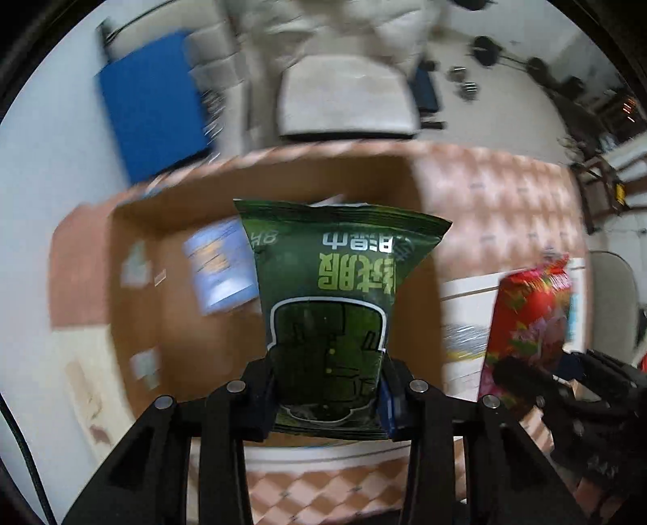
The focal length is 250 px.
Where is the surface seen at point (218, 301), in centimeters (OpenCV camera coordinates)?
(-12.5, 3.2, 26.9)

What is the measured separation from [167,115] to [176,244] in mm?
520

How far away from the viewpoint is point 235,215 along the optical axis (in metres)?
0.28

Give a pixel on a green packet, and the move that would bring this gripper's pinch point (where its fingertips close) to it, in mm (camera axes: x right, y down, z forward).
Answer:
[338, 299], offset (5, -26, -45)

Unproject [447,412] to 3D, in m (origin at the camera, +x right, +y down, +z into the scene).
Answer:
(0.039, 0.045, 0.065)

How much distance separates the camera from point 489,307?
1.046ft

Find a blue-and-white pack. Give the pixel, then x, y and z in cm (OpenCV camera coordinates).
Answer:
(220,269), at (-12.1, -0.6, 27.0)

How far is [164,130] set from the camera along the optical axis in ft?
1.70

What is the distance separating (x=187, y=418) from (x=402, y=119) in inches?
33.11

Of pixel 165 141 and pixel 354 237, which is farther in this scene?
pixel 165 141

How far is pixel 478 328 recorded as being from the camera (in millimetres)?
317

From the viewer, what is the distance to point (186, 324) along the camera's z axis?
0.980 feet

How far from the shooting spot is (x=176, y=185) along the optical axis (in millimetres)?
195

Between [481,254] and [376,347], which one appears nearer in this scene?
[376,347]

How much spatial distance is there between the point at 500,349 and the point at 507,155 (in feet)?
1.34

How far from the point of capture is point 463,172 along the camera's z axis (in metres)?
0.32

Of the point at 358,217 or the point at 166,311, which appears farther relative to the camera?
the point at 166,311

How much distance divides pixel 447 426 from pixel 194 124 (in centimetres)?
79.2

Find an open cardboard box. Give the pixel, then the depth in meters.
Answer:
(134, 259), 0.245 meters

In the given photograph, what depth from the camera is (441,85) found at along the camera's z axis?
3.679 ft
